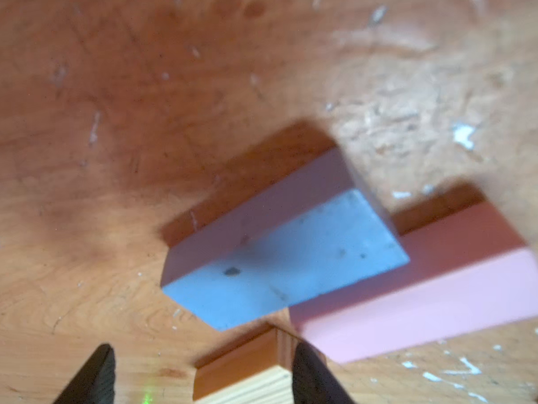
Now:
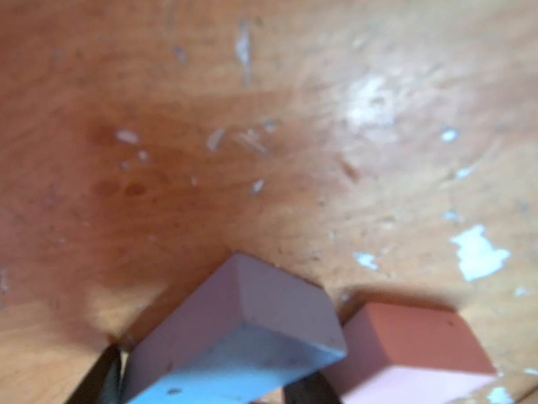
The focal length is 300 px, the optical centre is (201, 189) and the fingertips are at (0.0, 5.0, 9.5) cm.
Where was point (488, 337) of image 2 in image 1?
out of view
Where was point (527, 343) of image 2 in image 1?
out of view
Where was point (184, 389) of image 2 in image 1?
[242, 272]
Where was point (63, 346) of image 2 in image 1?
[127, 228]
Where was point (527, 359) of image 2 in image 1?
out of view
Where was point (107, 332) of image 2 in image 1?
[175, 211]
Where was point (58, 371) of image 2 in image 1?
[113, 263]
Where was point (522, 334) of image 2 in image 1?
out of view
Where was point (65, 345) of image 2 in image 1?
[129, 227]
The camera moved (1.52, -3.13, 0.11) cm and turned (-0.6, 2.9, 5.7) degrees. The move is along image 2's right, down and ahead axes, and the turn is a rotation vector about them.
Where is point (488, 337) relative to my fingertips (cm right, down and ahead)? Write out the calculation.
Same point in image 1: out of view, so can't triangulate
Estimated depth ≈ 8.7 cm
Right of the camera ≈ 8.4 cm
Down from the camera ≈ 4.0 cm
Offset = (right, down, depth) − fingertips = (8.4, 4.0, 8.7) − (0.0, 5.0, 9.5) = (8.4, -1.0, -0.8) cm
Between the fingers? no
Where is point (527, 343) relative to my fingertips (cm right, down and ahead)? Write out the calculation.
Same point in image 1: out of view, so can't triangulate
Estimated depth ≈ 9.0 cm
Right of the camera ≈ 9.8 cm
Down from the camera ≈ 4.3 cm
Offset = (right, down, depth) − fingertips = (9.8, 4.3, 9.0) − (0.0, 5.0, 9.5) = (9.8, -0.7, -0.5) cm
Between the fingers? no
